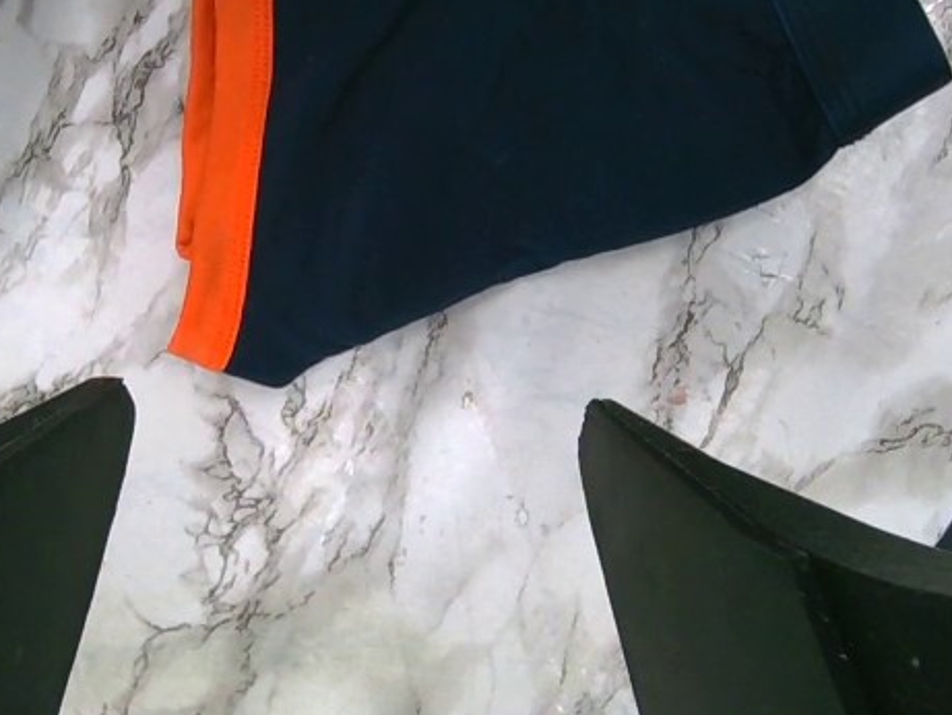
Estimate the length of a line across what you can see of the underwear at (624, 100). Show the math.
Actual size ~ 22.3 cm
Opposite edges: (188, 100), (917, 100)
Apparent size = 917 - 188 = 729 px
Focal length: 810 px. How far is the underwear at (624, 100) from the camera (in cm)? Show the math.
Distance = focal length * actual size / apparent size = 810 * 22.3 / 729 = 24.8 cm
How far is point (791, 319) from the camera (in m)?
0.254
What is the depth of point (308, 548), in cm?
29.2
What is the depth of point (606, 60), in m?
0.250
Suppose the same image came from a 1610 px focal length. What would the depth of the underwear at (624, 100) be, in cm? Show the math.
Distance = focal length * actual size / apparent size = 1610 * 22.3 / 729 = 49.2 cm
